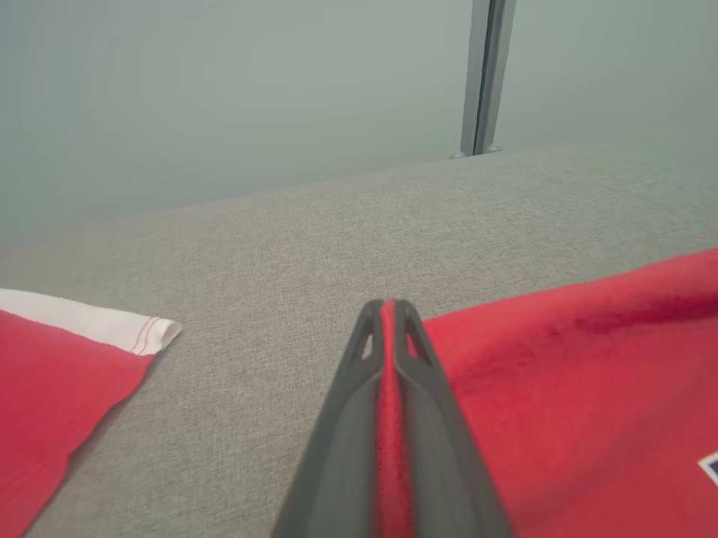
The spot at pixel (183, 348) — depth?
approx. 20.2 centimeters

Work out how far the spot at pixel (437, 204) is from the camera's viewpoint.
approx. 28.9 centimeters

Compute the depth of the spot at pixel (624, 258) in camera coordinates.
approx. 21.2 centimeters

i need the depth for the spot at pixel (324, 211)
approx. 30.6 centimeters

